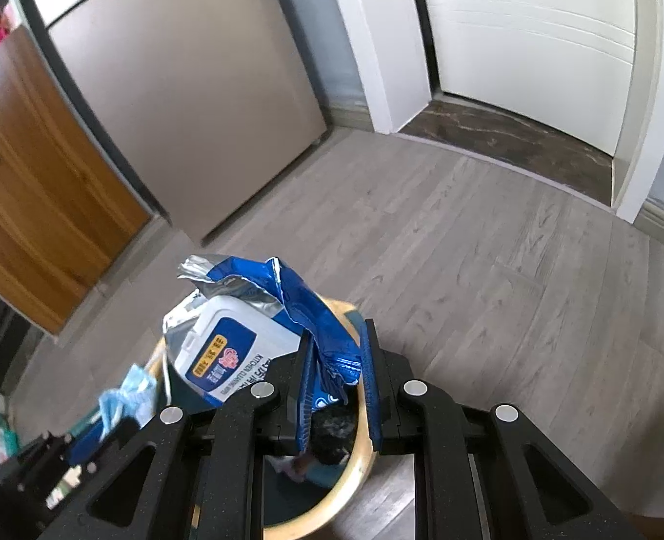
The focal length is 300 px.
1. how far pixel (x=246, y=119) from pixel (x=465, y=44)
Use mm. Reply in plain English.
A straight line from pixel (x=246, y=119) to pixel (x=465, y=44) would be 746 mm long.
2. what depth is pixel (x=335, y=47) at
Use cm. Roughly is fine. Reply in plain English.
Seen from the camera, pixel (x=335, y=47) lies at a depth of 70 cm.
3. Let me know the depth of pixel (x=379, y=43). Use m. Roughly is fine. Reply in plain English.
The distance from the camera to pixel (x=379, y=43) is 0.64 m.
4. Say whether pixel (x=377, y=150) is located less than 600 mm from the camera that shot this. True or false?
False.
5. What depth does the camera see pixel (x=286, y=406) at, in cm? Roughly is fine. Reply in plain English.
Pixel (x=286, y=406) sits 8 cm from the camera.
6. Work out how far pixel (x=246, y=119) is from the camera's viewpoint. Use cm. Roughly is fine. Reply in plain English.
The estimated depth of pixel (x=246, y=119) from the camera is 70 cm.
